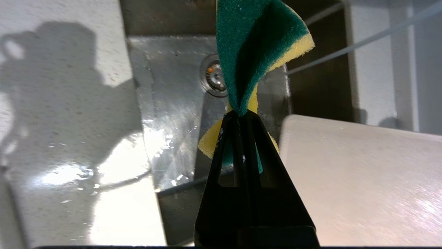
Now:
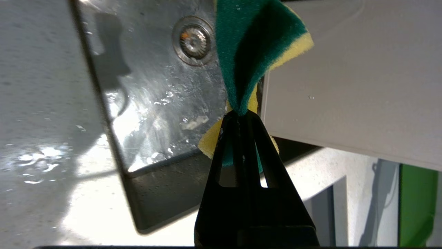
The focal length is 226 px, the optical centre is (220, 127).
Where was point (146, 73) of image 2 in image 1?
[175, 102]
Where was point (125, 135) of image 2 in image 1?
[154, 157]
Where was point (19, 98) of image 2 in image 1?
[86, 125]
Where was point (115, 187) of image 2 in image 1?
[151, 203]
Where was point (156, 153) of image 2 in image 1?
[181, 176]
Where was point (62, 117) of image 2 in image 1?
[115, 140]
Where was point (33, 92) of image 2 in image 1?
[96, 119]
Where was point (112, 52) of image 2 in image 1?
[149, 85]
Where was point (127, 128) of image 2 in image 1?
[157, 152]
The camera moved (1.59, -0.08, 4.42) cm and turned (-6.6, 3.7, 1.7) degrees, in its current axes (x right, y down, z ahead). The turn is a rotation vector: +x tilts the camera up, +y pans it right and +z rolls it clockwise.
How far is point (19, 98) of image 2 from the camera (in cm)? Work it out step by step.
Same point in image 1: (86, 125)
Lens distortion: small
Corrected for the turn = (86, 125) rotated by (6.6, -3.7, -1.7) degrees = (64, 103)
Shift in x = 64 - 19 = 45 px
Pixels from centre = 64 - 220 = -156 px
Depth = (focal length × move right - pixels from centre × move ahead) / shift = (226 × 1.59 - (-156) × 4.42) / 45 = (359.34 - (-689.52)) / 45 = 1048.86 / 45 = 23.3 cm
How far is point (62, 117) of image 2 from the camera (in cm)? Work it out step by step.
Same point in image 1: (115, 140)
Lens distortion: small
Corrected for the turn = (115, 140) rotated by (6.6, -3.7, -1.7) degrees = (97, 117)
Shift in x = 97 - 62 = 35 px
Pixels from centre = 97 - 220 = -123 px
Depth = (focal length × move right - pixels from centre × move ahead) / shift = (226 × 1.59 - (-123) × 4.42) / 35 = (359.34 - (-543.66)) / 35 = 903 / 35 = 25.8 cm
